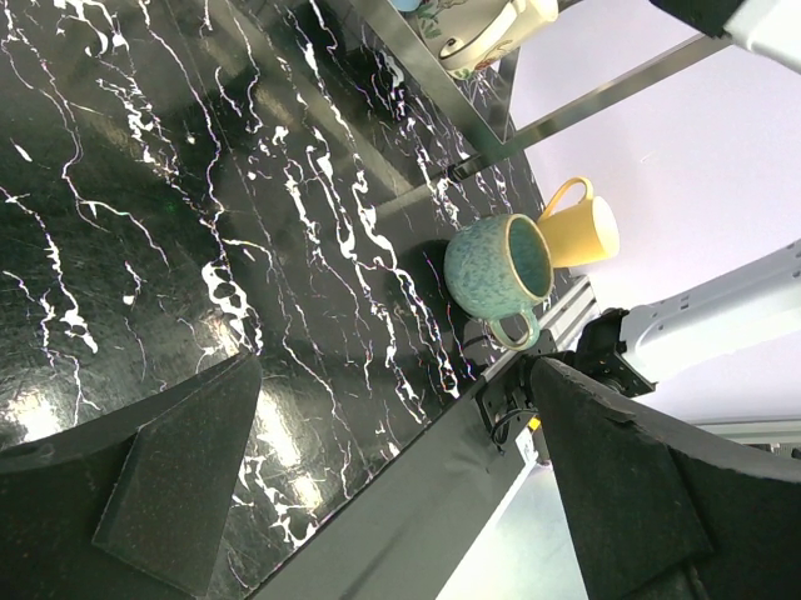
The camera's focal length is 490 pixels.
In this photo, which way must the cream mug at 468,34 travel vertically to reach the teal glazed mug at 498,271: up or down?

down

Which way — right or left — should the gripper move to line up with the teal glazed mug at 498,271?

right

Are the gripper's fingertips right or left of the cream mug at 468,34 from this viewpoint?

left

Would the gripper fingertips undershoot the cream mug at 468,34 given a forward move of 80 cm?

nope

